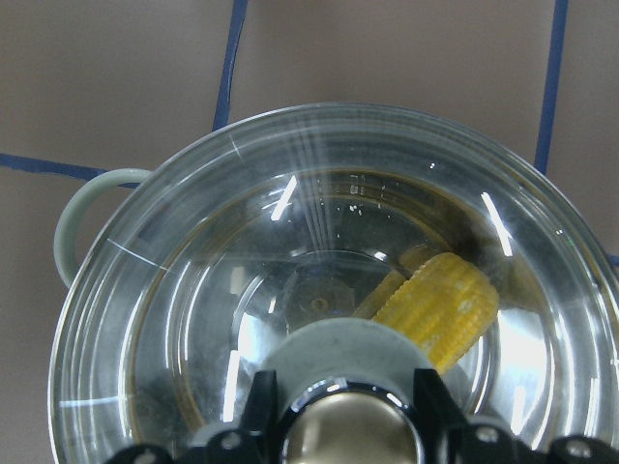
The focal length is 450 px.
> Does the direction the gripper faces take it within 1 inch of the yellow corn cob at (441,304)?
nope
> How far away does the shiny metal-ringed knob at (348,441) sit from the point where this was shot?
5.1 inches
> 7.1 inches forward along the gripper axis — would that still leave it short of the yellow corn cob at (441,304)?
nope
